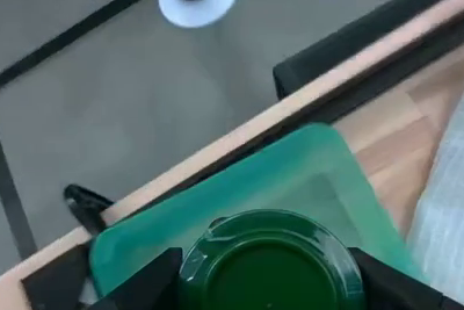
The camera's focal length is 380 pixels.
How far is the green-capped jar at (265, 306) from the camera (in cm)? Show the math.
Real span ≈ 4.2 cm
Opposite edges: (179, 306), (364, 306)
Apparent span = 364 - 179 = 185 px
Distance from the camera = focal length × real span / apparent span = 380 × 4.2 / 185 = 8.6 cm
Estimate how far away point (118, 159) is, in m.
1.277
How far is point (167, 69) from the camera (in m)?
1.315
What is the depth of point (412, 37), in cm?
30.0
